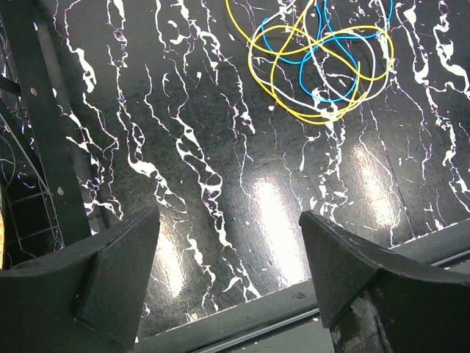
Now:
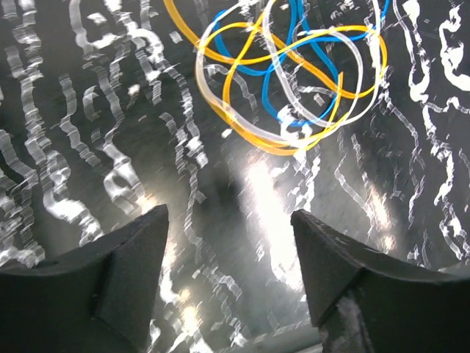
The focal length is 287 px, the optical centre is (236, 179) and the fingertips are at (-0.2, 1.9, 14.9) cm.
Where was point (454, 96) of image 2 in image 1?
[449, 81]
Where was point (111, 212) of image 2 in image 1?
[180, 168]
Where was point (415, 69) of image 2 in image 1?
[416, 60]
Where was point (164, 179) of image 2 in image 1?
[223, 142]
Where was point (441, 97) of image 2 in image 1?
[439, 81]
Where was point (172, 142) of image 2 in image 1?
[230, 113]
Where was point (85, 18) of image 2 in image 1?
[166, 22]
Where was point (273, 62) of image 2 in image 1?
[307, 54]
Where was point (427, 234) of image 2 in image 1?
[439, 190]
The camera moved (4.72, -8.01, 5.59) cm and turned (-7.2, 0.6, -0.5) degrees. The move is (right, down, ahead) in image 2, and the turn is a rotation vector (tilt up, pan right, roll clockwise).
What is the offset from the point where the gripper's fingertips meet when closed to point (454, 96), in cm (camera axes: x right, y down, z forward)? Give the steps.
In image 1: (449, 81)
Lens distortion: small
Without the rotation = (449, 81) rotated by (7.2, -0.6, 0.5) degrees = (456, 42)
Disparity in y = 42 − 96 = -54 px
Pixels from centre = 42 − 179 = -137 px
Depth = (focal length × move down − pixels from centre × move ahead) / disparity = (287 × (-8.01) − (-137) × 5.59) / (-54) = (-2298.87 − (-765.83)) / (-54) = -1533.04 / (-54) = 28.4 cm
Right of the camera ≈ 21.9 cm
Down from the camera ≈ -8.2 cm
Offset = (right, down, depth) − fingertips = (21.9, -8.2, 28.4) − (-0.2, 1.9, 14.9) = (22.1, -10.1, 13.5) cm
Would the fingertips close on that exact spot? no
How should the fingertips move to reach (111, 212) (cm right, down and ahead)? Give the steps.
In image 1: (180, 168)
Lens distortion: small
Without the rotation = (180, 168) rotated by (7.2, -0.6, 0.5) degrees = (176, 131)
Disparity in y = 131 − 212 = -81 px
Pixels from centre = 131 − 179 = -48 px
Depth = (focal length × move down − pixels from centre × move ahead) / disparity = (287 × (-8.01) − (-48) × 5.59) / (-81) = (-2298.87 − (-268.32)) / (-81) = -2030.55 / (-81) = 25.1 cm
Right of the camera = (x − centre x) × depth / focal length = (111 − 236) × 25.1 / 287 = -10.9 cm
Down from the camera = (y − centre y) × depth / focal length = (212 − 179) × 25.1 / 287 = 2.9 cm
Offset = (right, down, depth) − fingertips = (-10.9, 2.9, 25.1) − (-0.2, 1.9, 14.9) = (-10.7, 1.0, 10.2) cm
Would the fingertips close on that exact spot? no
